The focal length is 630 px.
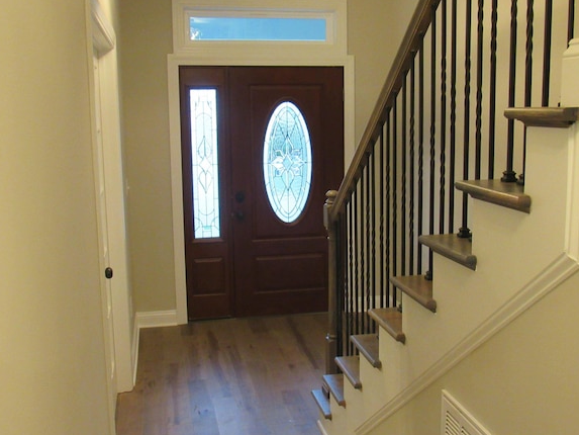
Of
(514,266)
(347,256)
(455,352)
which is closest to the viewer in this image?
(514,266)

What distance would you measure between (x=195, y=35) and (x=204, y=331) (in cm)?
236

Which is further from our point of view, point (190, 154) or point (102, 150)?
point (190, 154)

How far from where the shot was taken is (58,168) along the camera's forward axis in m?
1.64

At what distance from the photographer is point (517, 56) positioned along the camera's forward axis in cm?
338

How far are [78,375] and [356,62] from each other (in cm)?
402

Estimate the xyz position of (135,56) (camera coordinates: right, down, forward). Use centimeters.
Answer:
(-119, -125, 489)

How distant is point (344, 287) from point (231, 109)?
2427mm

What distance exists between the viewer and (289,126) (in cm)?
524

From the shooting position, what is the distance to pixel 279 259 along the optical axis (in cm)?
537

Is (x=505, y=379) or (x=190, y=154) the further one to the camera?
(x=190, y=154)

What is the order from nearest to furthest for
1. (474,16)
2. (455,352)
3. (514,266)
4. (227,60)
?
(514,266) < (455,352) < (474,16) < (227,60)

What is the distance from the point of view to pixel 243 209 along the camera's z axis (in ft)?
17.2

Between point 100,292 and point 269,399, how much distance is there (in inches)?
69.0

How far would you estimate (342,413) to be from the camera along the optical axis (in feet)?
9.85

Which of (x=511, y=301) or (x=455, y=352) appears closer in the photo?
(x=511, y=301)

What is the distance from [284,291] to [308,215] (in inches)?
27.0

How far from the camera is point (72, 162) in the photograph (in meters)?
1.87

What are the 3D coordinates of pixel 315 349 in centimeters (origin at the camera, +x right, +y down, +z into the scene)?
(19, 96, 459)

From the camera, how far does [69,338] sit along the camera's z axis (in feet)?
5.57

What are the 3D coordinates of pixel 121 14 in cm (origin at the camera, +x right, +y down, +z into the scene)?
(-128, -155, 482)

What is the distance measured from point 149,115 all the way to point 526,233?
400cm

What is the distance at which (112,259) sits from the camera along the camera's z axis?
3776 mm
